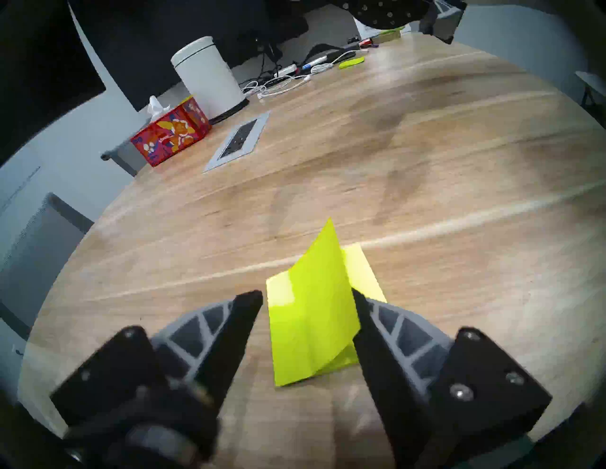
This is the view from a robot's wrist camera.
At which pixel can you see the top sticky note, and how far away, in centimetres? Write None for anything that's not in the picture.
(315,305), 13.9 centimetres
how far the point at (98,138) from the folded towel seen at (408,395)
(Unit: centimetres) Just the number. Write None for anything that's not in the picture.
None
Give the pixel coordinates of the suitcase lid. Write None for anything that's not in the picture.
None
